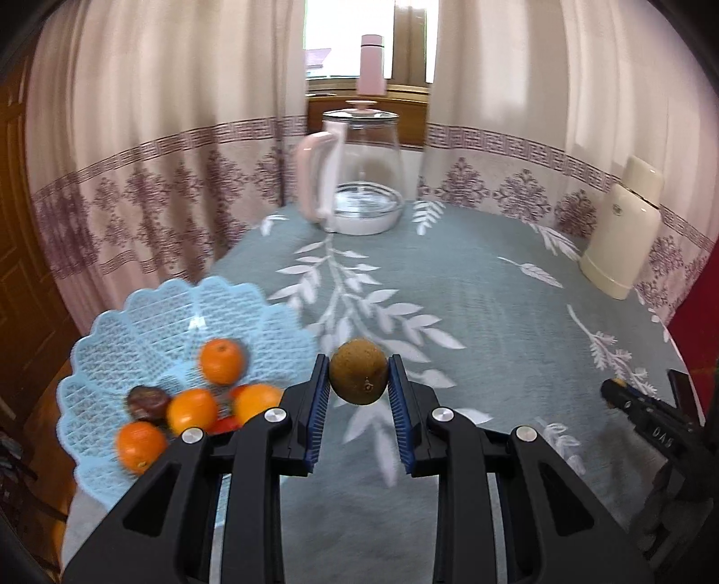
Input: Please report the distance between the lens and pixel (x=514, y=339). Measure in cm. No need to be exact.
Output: 26
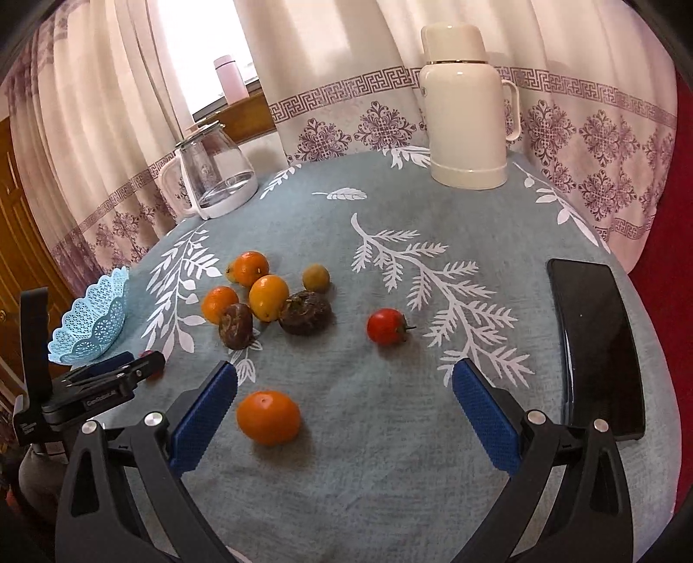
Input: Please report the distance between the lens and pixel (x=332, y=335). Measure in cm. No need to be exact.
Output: 21
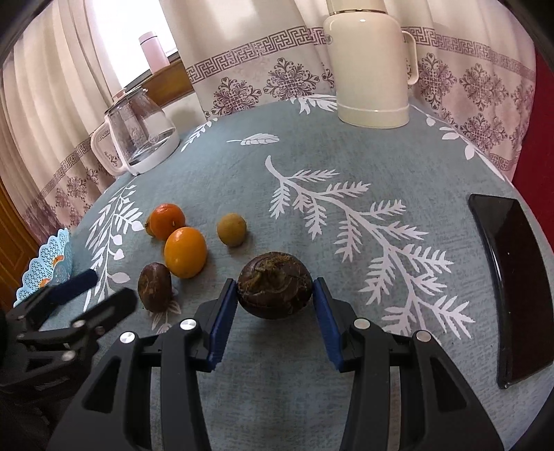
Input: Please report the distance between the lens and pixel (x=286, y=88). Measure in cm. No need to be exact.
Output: 46
